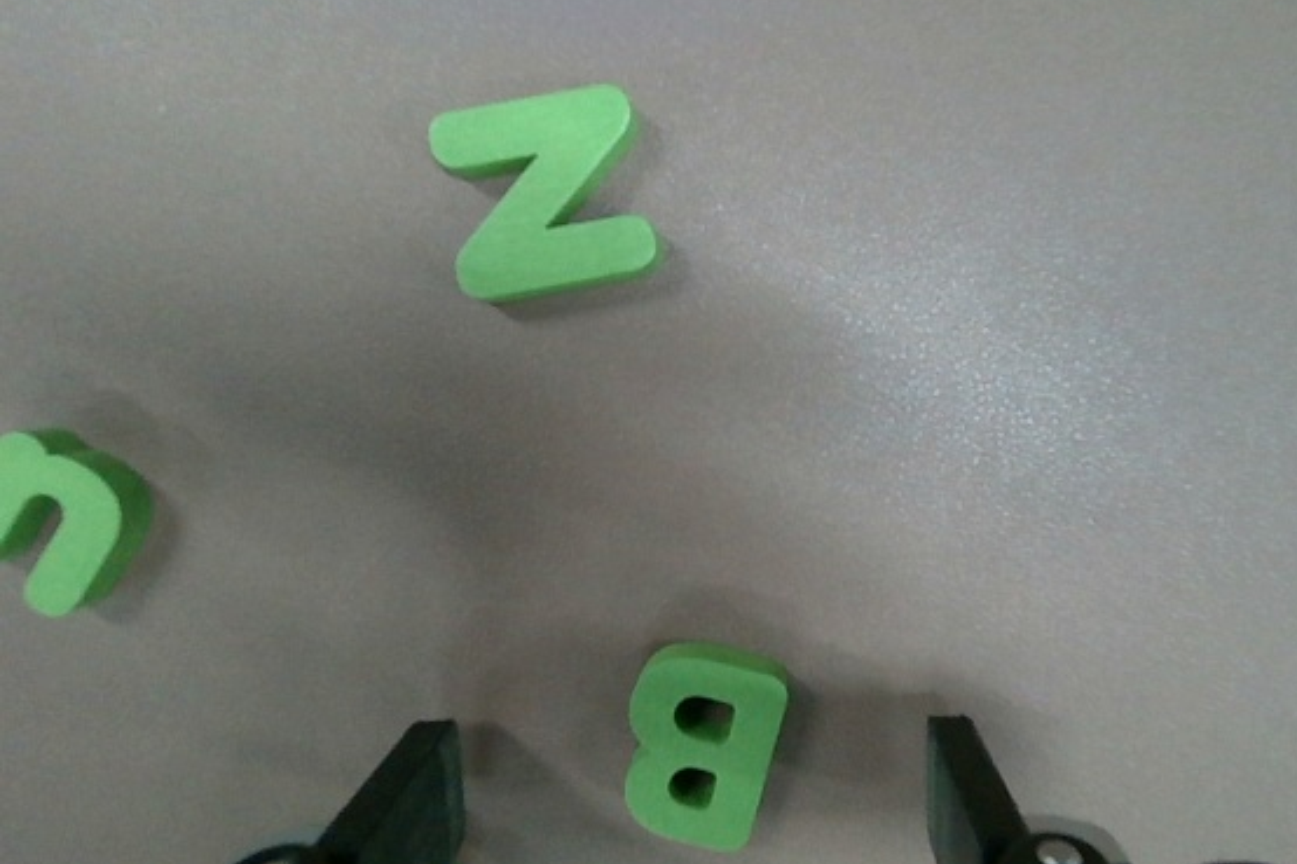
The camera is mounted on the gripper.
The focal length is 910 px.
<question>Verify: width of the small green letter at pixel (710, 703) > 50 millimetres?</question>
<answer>no</answer>
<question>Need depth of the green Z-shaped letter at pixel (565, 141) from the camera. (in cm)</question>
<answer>From the lens, the green Z-shaped letter at pixel (565, 141) is about 13.8 centimetres away.</answer>
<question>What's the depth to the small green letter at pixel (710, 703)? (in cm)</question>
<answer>The camera sees the small green letter at pixel (710, 703) at a depth of 15.1 centimetres.</answer>
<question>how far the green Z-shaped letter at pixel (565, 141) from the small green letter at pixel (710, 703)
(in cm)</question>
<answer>The small green letter at pixel (710, 703) lies at a distance from the green Z-shaped letter at pixel (565, 141) of about 9.3 centimetres.</answer>
